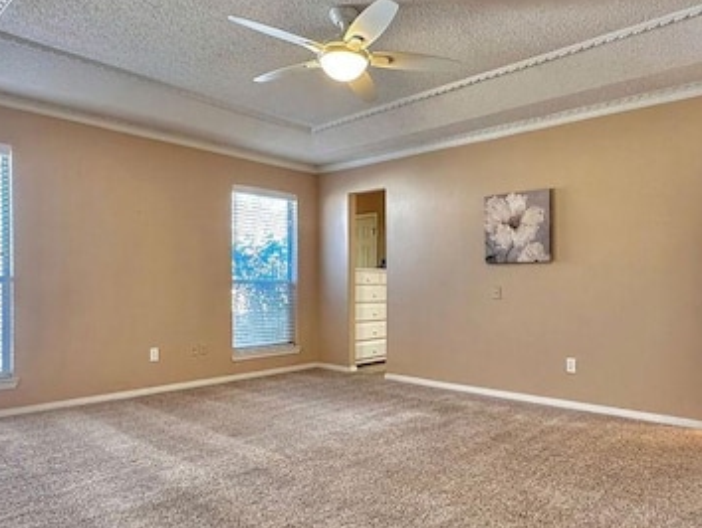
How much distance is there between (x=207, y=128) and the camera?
5.37 meters

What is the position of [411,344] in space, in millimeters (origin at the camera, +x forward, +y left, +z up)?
(5727, -655, -866)

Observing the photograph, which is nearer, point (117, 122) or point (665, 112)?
point (665, 112)

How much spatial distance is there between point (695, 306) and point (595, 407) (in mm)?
1095

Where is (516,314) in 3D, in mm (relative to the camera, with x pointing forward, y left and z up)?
(4863, -1511, -471)

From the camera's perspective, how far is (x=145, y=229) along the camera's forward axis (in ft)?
17.4

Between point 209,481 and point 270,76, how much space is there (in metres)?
2.28

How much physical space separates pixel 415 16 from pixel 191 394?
12.4 feet

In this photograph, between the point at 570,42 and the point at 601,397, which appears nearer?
the point at 570,42

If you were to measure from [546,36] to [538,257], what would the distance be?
1860mm

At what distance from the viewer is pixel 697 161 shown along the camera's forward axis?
388cm

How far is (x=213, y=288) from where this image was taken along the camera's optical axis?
5.81m

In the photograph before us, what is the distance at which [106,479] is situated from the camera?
9.74ft

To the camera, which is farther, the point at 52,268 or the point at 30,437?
the point at 52,268

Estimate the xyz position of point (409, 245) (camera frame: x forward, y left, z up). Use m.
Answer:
(5.80, -0.64, 0.18)

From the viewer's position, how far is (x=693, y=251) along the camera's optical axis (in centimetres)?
387

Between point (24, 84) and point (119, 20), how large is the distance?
142cm

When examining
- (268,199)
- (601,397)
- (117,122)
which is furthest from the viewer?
(268,199)

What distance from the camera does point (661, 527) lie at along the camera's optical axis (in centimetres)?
220

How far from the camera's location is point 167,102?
4.80m

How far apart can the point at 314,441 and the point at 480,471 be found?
1153mm

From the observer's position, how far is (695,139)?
391 cm

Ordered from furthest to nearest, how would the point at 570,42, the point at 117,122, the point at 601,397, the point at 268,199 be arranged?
the point at 268,199 > the point at 117,122 > the point at 601,397 > the point at 570,42
